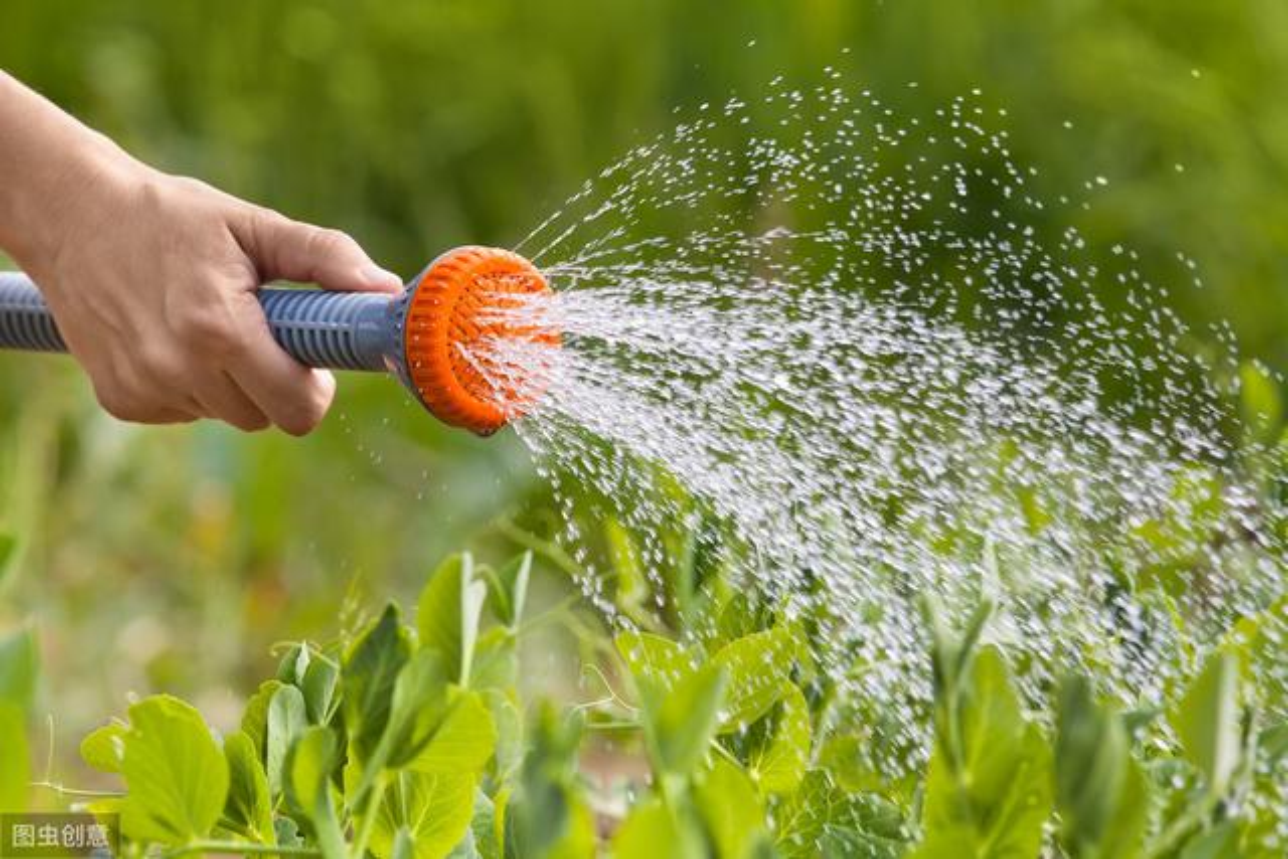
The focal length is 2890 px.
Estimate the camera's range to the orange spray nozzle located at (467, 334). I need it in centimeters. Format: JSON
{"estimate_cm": 122.9}
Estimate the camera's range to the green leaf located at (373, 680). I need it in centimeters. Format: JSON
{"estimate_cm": 90.2}
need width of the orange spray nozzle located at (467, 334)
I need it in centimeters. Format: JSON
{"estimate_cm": 7.8}
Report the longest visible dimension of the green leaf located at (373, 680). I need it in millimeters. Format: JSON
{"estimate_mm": 48}
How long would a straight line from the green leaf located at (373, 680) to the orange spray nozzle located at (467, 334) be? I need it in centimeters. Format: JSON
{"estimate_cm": 34.8}
